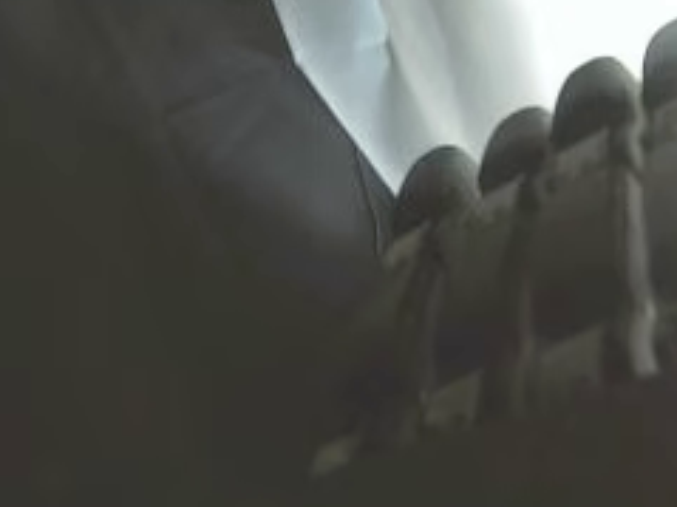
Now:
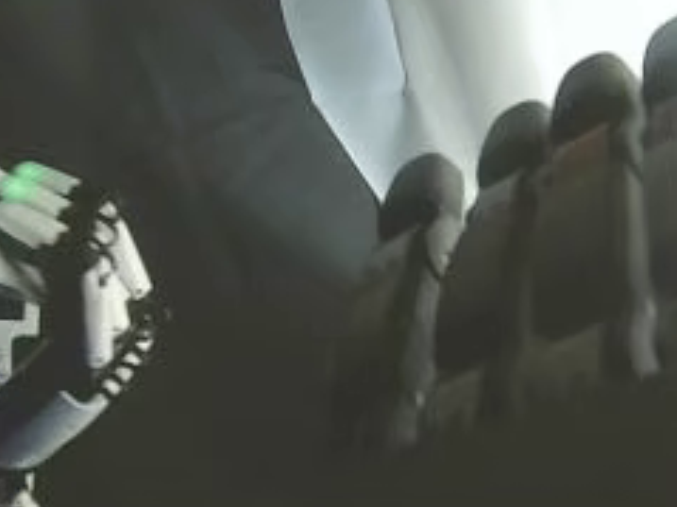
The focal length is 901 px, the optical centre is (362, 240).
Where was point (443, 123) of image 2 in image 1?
[427, 79]
